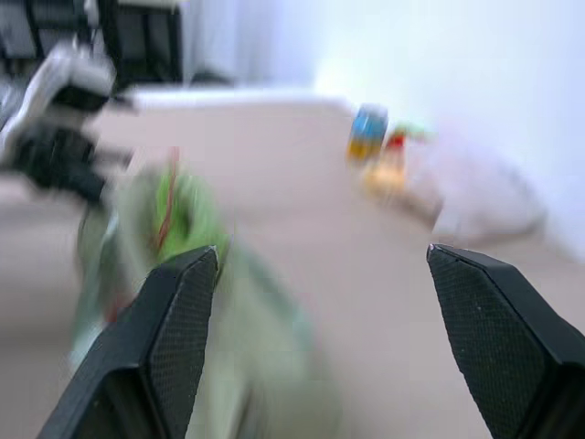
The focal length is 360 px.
farther from camera: the surface at (454, 335) or the surface at (478, 217)?
surface at (478, 217)
Tell me if the surface at (540, 314) is farther away than the surface at (101, 250). True or false?
false
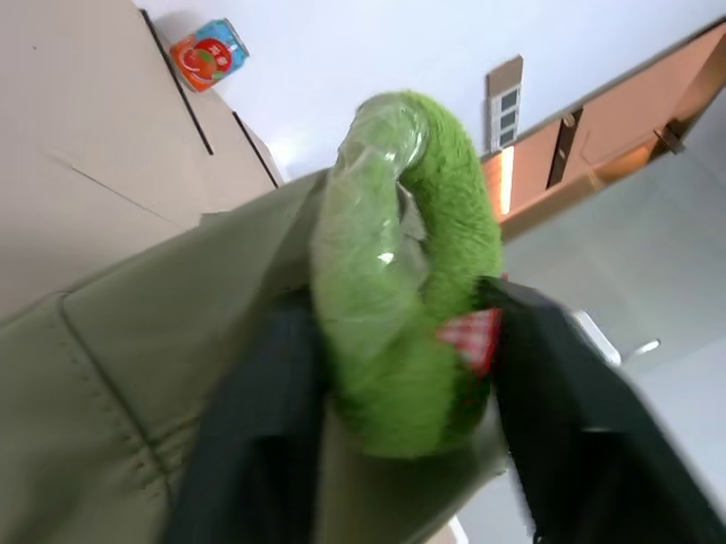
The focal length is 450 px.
farther from camera: the surface at (170, 221) or the surface at (57, 229)?
surface at (170, 221)
Tell me if the surface at (64, 153) is farther away than the surface at (201, 289). True or false?
true
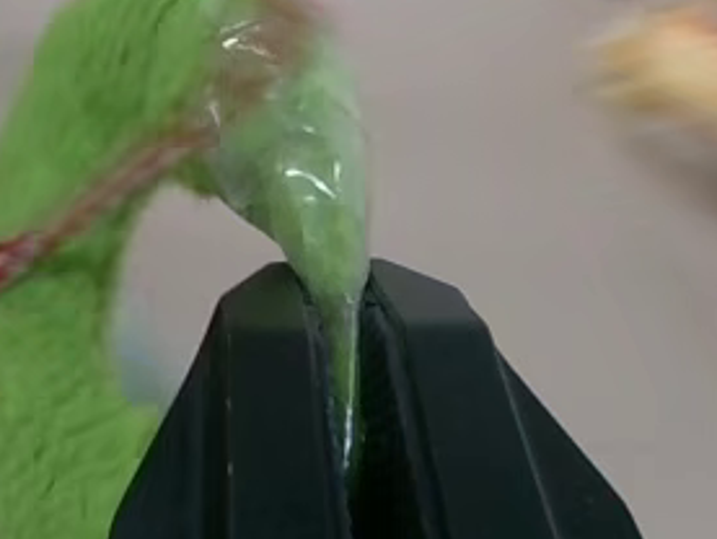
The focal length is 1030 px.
farther from camera: the surface at (443, 299) or the surface at (9, 371)?
surface at (9, 371)
Tell me if the surface at (715, 19) is farther away than the surface at (234, 42). True or false?
true
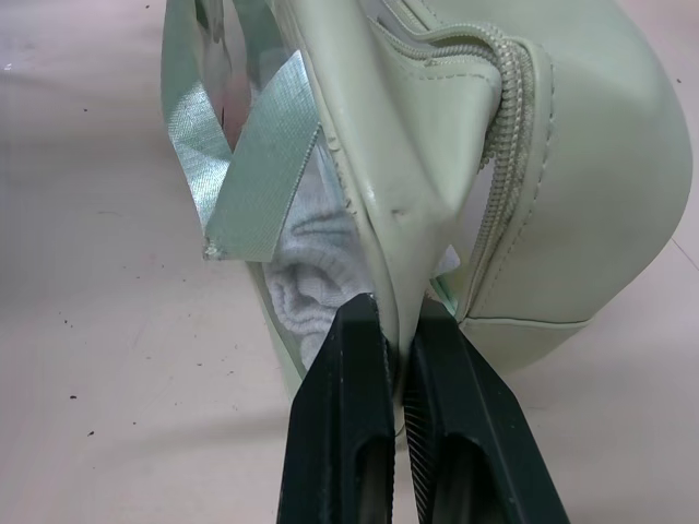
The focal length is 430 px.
farther from camera: the surface at (508, 433) or the surface at (283, 152)?
surface at (283, 152)
Tell me if the surface at (536, 143) is farther away than the surface at (179, 502). True or false?
false
